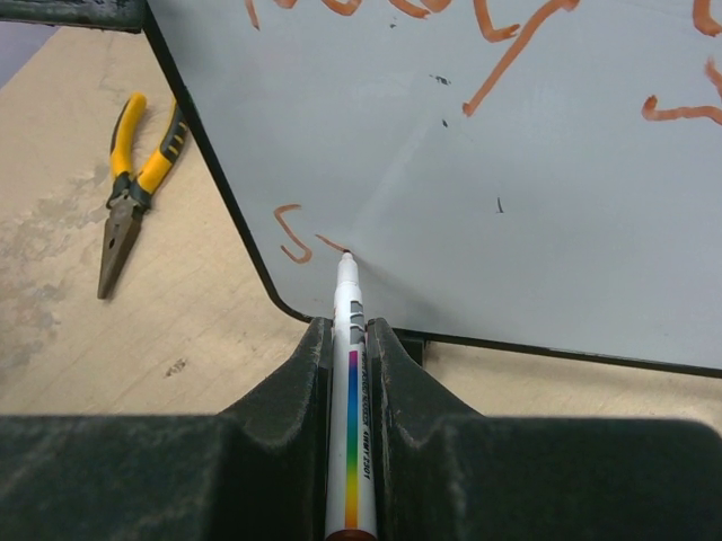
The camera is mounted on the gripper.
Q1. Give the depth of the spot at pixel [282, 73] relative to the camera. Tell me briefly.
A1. About 5.8 in.

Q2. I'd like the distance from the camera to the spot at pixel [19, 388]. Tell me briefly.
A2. I'd say 11.9 in.

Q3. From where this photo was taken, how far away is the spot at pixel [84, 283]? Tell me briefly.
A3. The spot at pixel [84, 283] sits about 12.8 in away.

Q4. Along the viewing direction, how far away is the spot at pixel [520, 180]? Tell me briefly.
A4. Close to 6.3 in.

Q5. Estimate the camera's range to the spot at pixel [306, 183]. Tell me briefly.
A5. Depth: 7.1 in.

